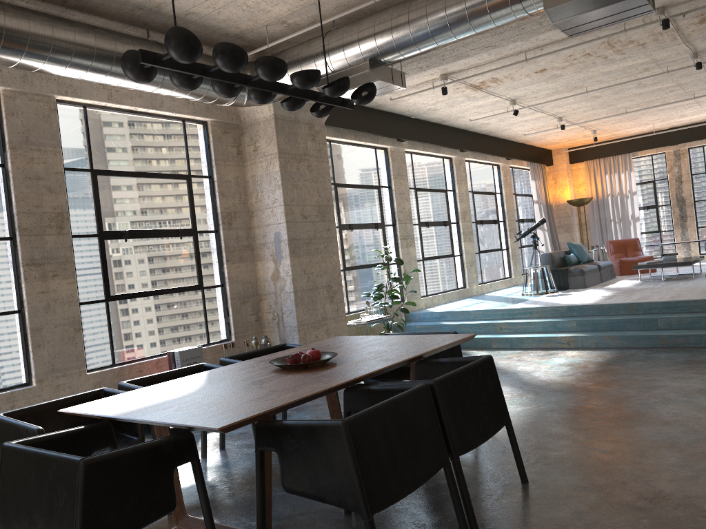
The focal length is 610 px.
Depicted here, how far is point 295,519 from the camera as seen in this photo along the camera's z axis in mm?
3347

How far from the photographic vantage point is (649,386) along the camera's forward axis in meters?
5.35

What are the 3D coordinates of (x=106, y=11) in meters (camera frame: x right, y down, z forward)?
(-2.16, -2.22, 5.36)

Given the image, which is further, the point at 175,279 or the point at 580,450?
the point at 175,279

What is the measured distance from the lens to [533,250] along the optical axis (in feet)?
43.0

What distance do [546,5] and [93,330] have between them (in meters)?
4.80

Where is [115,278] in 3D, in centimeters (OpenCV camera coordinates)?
(-231, 14, 594)

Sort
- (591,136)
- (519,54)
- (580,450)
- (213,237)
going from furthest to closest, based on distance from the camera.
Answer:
(591,136), (519,54), (213,237), (580,450)

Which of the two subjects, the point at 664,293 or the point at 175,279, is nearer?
the point at 175,279

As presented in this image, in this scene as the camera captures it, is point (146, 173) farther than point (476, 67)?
No

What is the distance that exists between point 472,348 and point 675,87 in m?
5.84

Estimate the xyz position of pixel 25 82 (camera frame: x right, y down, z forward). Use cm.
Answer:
(-283, -158, 528)

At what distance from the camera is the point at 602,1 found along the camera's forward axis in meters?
4.51

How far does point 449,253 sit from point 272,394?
28.5 feet

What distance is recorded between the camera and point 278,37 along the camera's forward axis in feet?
21.0

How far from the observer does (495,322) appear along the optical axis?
8546 millimetres

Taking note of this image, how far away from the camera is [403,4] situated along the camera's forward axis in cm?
534

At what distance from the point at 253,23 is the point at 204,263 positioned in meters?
2.59

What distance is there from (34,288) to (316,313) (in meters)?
3.09

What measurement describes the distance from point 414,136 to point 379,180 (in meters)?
1.11

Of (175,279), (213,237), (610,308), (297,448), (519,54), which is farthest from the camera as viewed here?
(610,308)

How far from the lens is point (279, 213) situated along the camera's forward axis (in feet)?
23.1

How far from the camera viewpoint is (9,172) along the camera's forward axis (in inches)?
205
